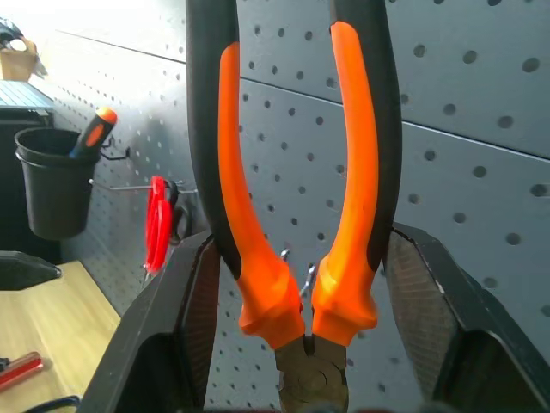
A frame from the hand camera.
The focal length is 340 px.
<question>Tell me how far into the scene the surface at (457, 302) sits, measured from the camera. (Unit: centimeters)</question>
<answer>6.5cm</answer>
<question>Depth estimate for the surface at (429, 12), please. (Unit: centimeters)</question>
<answer>16.7cm</answer>
<question>Please tell me the depth of the surface at (152, 124) as seen from the camera. (Unit: centimeters)</question>
<answer>36.8cm</answer>
<question>I want to know how far the surface at (418, 339) is from the camera. (Unit: centimeters)</question>
<answer>7.5cm</answer>
<question>How far does the surface at (210, 144) sit from the surface at (244, 189)? (Unit: centimeters)</question>
<answer>1.5cm</answer>
<question>depth of the surface at (369, 256)
(Unit: centimeters)</question>
<answer>8.9cm</answer>
<question>What's the camera's distance to the surface at (210, 144)? (Unit: centimeters)</question>
<answer>8.1cm</answer>
<question>Give me the depth of the surface at (244, 189). (Unit: centimeters)</question>
<answer>8.9cm</answer>
